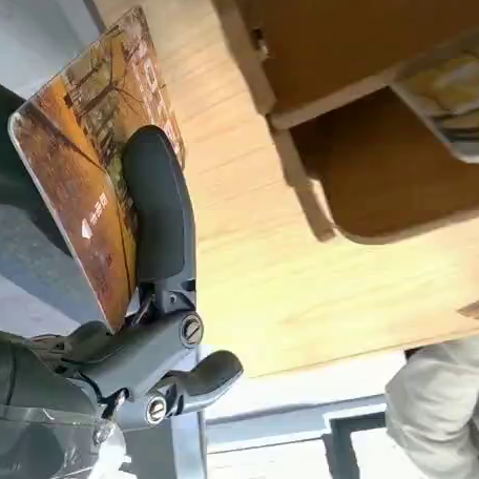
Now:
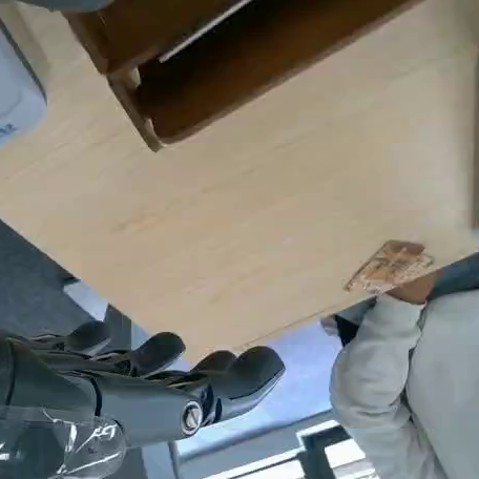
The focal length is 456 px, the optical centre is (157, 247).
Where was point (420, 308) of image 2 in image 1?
out of view
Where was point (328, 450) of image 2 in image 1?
[354, 435]
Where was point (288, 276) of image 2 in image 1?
[378, 307]
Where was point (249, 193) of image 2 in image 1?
hidden
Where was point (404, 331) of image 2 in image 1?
out of view
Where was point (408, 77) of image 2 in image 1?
out of view
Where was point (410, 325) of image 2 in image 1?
out of view
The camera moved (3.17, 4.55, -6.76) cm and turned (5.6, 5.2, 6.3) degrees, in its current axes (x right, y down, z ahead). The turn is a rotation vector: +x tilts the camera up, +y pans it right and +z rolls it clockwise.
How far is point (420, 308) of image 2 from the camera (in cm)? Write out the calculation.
Same point in image 1: out of view, so can't triangulate
Depth ≈ 78.3 cm
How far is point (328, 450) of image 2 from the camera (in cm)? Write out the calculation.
Same point in image 1: (354, 435)
Lens distortion: small
With the camera's turn undone = (354, 435) rotated by (-5.6, -5.2, -6.3) degrees = (336, 460)
Shift in y = 460 − 450 = 10 px
Pixels from centre = 460 − 247 = 213 px
Depth = (focal length × move down − pixels from centre × move ahead) ÷ shift = (456 × 4.55 − 213 × (-6.76)) ÷ 10 = (2074.8 − (-1439.88)) ÷ 10 = 3514.68 ÷ 10 = 351.5 cm
